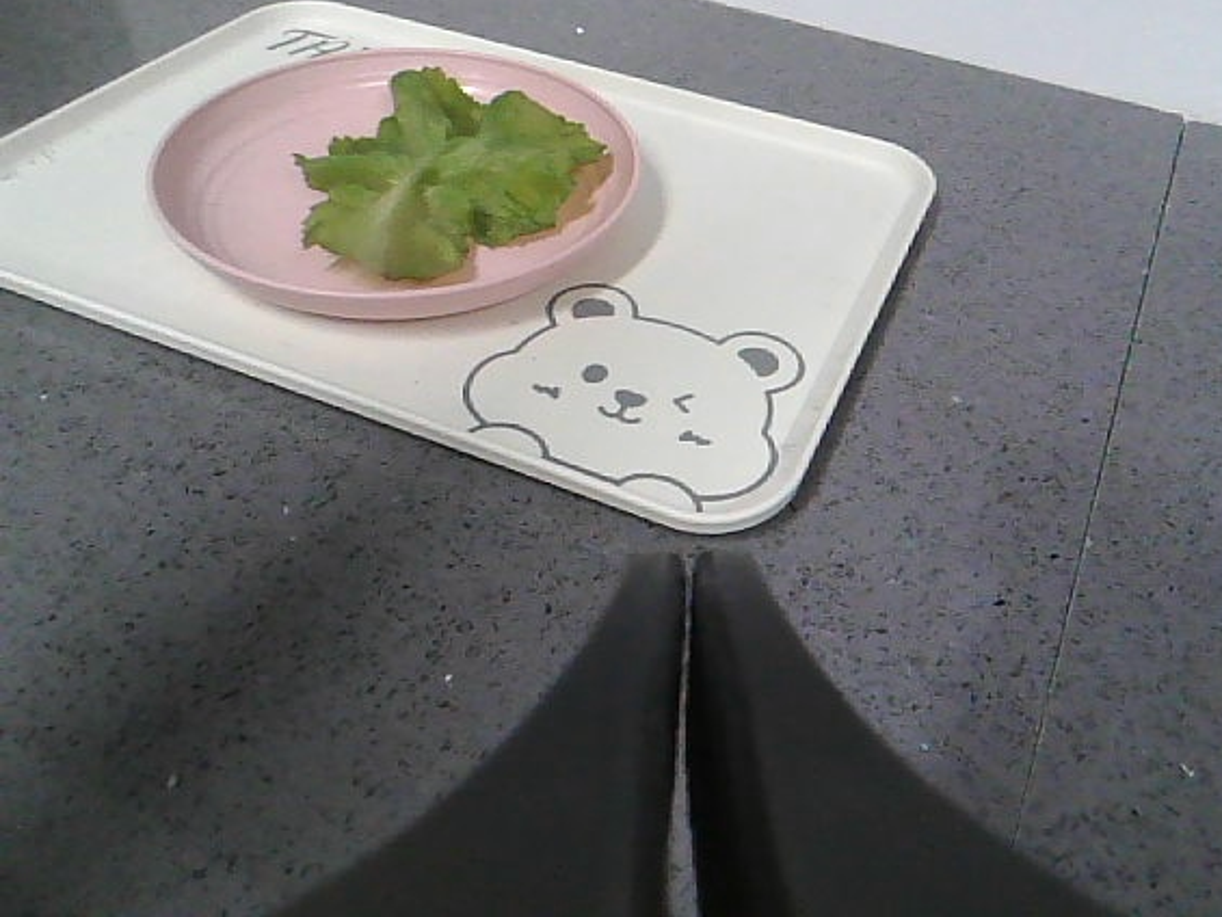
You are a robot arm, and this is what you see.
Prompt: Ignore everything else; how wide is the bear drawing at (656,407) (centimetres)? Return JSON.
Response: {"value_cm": 10.3}

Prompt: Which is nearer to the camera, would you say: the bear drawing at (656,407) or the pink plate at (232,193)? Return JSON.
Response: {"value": "bear drawing"}

